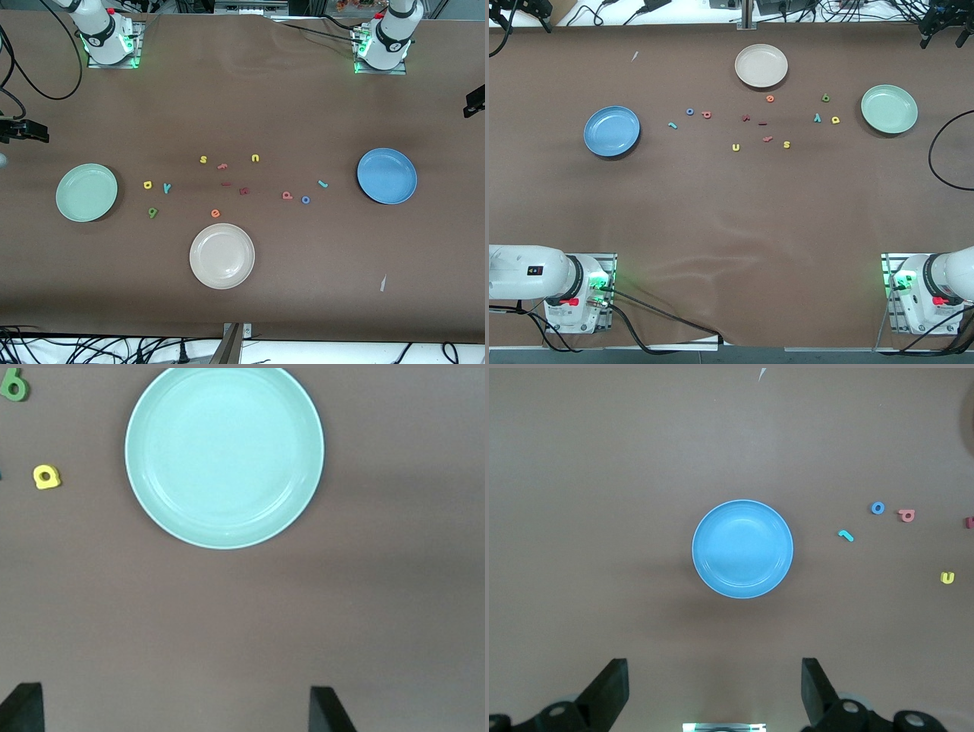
In this photo, of pixel x=114, y=595 and pixel x=373, y=385, the one closer to the camera is pixel x=373, y=385.
For pixel x=10, y=648 versus the green plate @ x=223, y=451, closer to the camera is the green plate @ x=223, y=451.
The distance between the lens and pixel x=238, y=503 is 490 millimetres.
Seen from the camera, pixel x=385, y=505 lies at a depth of 502 millimetres.
Pixel x=119, y=372 sits 439 millimetres from the camera.
In camera coordinates, pixel x=260, y=604 has a depth of 539 millimetres.
The vector from the green plate @ x=223, y=451 to pixel x=385, y=505 has a length of 185 millimetres.
